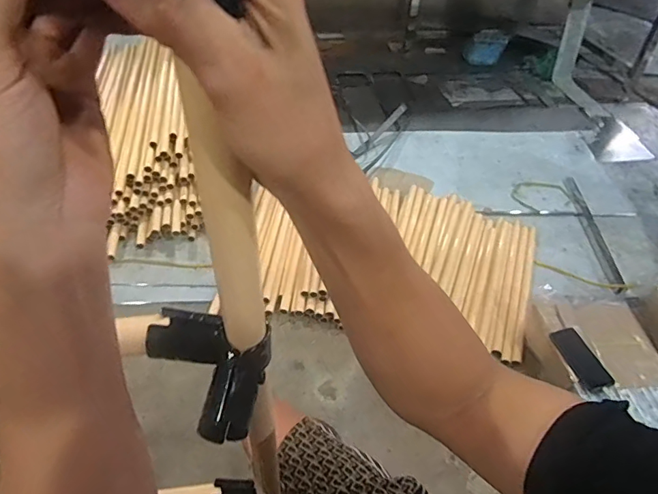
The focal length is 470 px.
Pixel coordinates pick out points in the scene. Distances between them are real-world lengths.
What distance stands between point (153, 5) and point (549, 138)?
7.587 feet

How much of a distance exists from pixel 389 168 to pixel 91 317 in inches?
70.23

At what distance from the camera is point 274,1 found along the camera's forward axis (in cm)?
18.5

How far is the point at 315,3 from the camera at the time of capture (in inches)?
100.21

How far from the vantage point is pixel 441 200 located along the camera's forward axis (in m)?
1.705

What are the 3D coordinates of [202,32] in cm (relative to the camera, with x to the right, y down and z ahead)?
(-4.2, -7.1, 15.7)

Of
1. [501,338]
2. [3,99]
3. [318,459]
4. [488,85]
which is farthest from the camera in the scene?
[488,85]

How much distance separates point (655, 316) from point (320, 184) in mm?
1432

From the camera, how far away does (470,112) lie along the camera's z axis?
243.6 centimetres

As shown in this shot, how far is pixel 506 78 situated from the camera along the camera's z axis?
2.482 meters

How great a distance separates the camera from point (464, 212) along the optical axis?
170.0cm

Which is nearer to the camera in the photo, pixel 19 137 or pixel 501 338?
pixel 19 137

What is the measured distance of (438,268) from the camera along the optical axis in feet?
5.056

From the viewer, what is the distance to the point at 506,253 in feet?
5.194

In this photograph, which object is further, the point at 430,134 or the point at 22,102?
the point at 430,134

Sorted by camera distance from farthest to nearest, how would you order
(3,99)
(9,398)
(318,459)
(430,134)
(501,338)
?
1. (430,134)
2. (501,338)
3. (318,459)
4. (9,398)
5. (3,99)

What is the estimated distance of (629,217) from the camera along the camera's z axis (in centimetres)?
176.4

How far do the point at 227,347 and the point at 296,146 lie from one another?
0.583 ft

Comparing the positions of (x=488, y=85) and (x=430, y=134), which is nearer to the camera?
(x=430, y=134)

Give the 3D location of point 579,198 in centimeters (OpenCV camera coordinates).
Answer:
(96.2, -18.5, 182.4)

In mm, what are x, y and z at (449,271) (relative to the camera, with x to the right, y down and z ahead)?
(389, 80, 1529)

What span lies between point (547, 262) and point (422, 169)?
0.621m

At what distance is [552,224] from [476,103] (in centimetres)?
96.0
